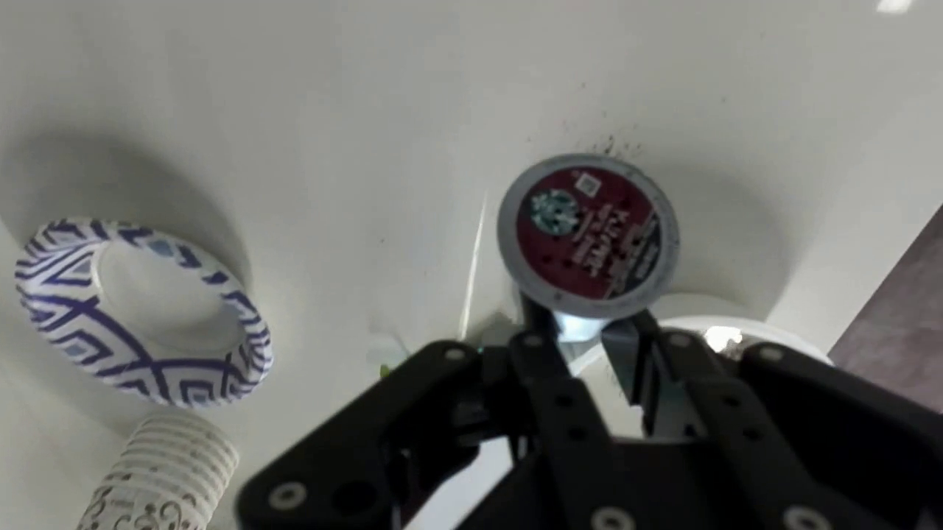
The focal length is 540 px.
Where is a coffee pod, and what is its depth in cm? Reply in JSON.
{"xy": [589, 228], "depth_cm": 13.8}
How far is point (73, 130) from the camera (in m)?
0.293
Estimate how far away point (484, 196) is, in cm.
28.9
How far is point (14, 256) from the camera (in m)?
0.359
